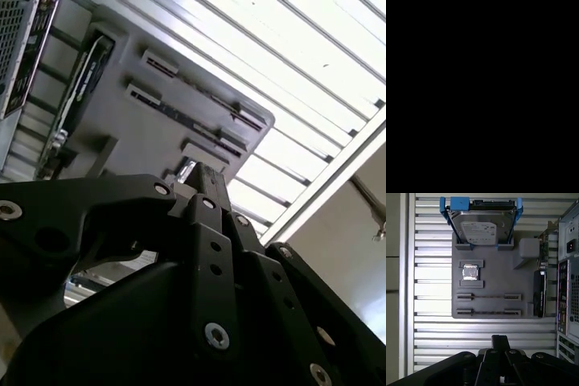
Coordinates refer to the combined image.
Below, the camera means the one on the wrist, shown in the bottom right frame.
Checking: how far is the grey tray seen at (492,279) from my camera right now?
14.6 in
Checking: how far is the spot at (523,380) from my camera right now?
3.0 in
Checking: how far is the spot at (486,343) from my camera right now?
14.9 in
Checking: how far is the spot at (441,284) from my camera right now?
15.1 in
